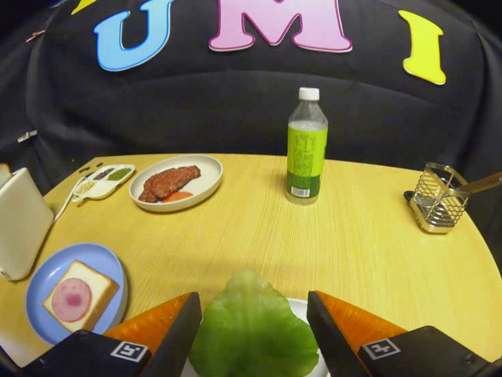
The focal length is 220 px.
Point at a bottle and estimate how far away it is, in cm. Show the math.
Location: (307, 147)
Edges: (287, 142), (326, 145)
Size in pixels = √((326 - 287)² + (145 - 142)²) = 39 px
Actual size ≈ 5.8 cm
Distance = focal length × actual size / size in pixels = 220 × 5.8 / 39 = 32.7 cm
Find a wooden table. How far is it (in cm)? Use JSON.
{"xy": [360, 242], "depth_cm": 30.3}
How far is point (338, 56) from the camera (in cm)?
39.9
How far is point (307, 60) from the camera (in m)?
0.422
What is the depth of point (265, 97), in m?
0.507
